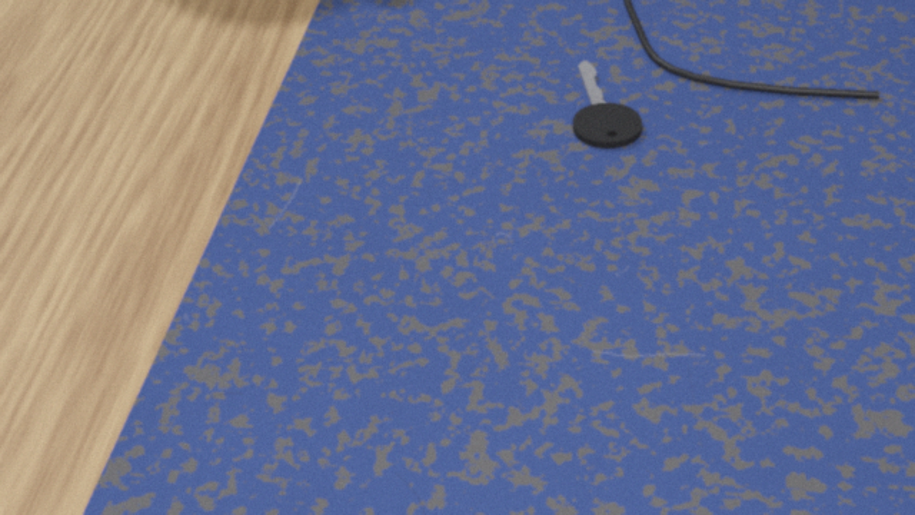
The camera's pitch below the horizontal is 40 deg.
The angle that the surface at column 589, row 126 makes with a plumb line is 90 deg.
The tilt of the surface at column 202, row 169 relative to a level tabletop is 0 deg.
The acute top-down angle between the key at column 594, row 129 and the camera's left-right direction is 74 deg.
